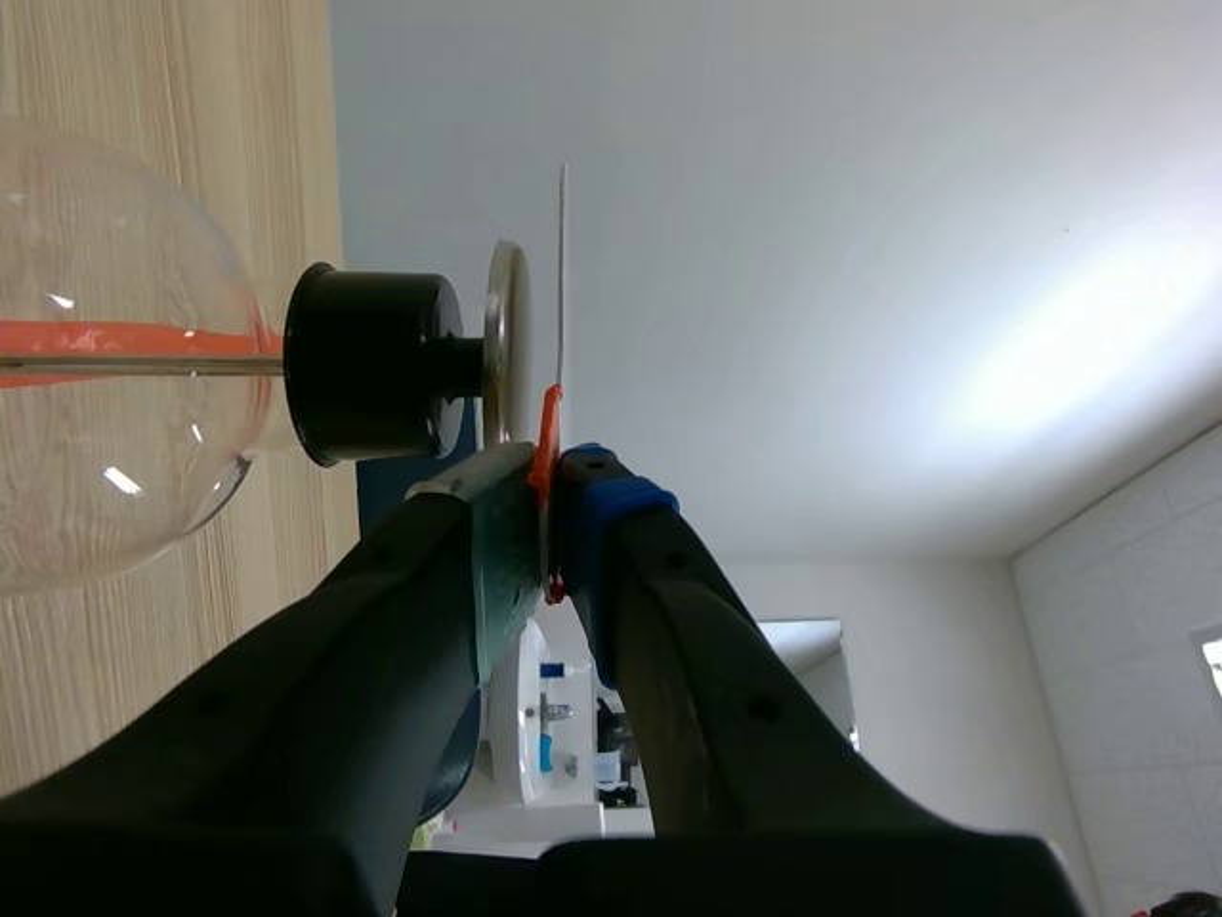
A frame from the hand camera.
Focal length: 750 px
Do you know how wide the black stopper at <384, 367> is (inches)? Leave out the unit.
1.4
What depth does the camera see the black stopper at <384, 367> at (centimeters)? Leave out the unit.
13.4
